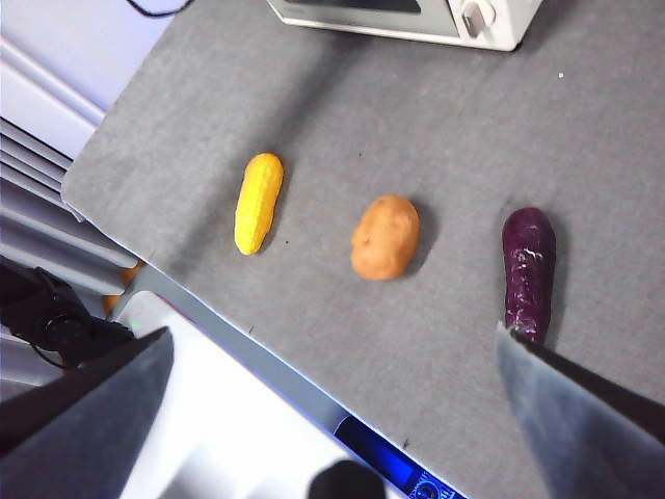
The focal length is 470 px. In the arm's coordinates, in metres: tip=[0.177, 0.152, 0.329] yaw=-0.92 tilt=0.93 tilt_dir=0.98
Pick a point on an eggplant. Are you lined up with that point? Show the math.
Eggplant: pixel (530, 241)
Where the gripper would land if lowered vertically: (487, 447)
Gap right in the image ≈ 0.064 m
Gap up in the image ≈ 0.158 m
Image right, in the arm's axes = (cos(yaw), sin(yaw)) = (cos(-0.92), sin(-0.92)) = (0.606, -0.796)
Image up, in the arm's axes = (-sin(yaw), cos(yaw)) = (0.796, 0.606)
Move = gap right × image right + gap up × image up = 0.064 × (0.606, -0.796) + 0.158 × (0.796, 0.606) = (0.165, 0.045) m
Goal = tip + move = (0.177, 0.152) + (0.165, 0.045) = (0.342, 0.197) m
Length of the move = √(0.165² + 0.045²) = 0.171 m
Lined up (within 0.02 m)? 0.171 ≥ 0.02, so no
